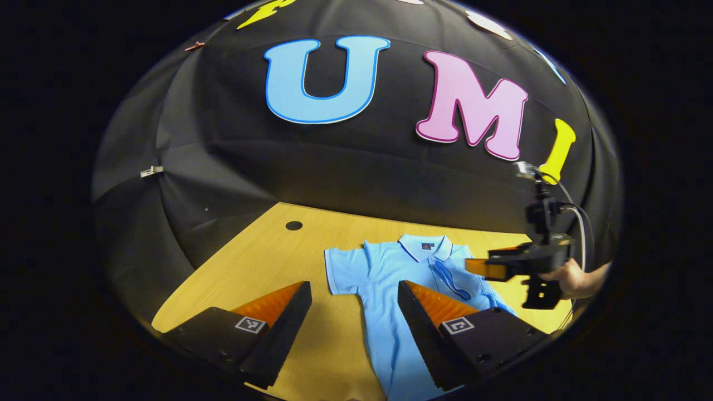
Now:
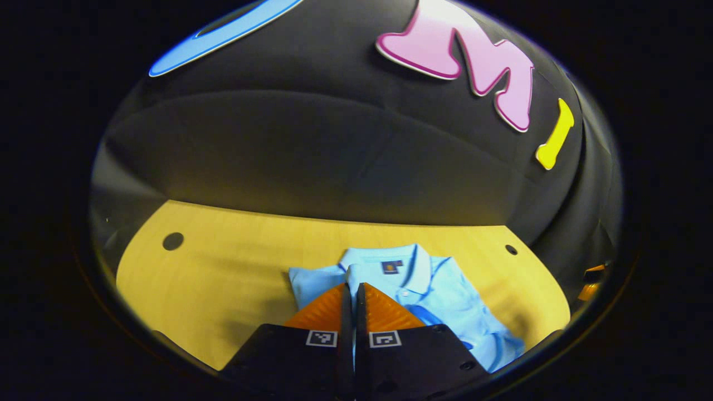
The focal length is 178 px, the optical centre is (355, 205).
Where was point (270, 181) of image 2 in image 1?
[365, 195]
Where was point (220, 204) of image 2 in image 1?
[328, 206]
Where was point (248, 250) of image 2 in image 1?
[347, 231]
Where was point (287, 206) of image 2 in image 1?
[371, 209]
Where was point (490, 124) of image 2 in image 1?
[484, 161]
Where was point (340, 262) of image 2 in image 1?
[398, 240]
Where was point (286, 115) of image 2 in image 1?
[377, 164]
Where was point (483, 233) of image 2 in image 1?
[500, 236]
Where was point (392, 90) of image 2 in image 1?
[424, 153]
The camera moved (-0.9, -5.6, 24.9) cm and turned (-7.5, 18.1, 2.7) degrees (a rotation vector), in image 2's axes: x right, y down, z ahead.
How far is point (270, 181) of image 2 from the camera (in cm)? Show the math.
Match in image 1: (365, 195)
Lens distortion: too large to triangulate
Estimated depth ≈ 24.1 cm
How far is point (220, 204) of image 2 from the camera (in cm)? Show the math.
Match in image 1: (328, 206)
Lens distortion: too large to triangulate
Estimated depth ≈ 26.4 cm
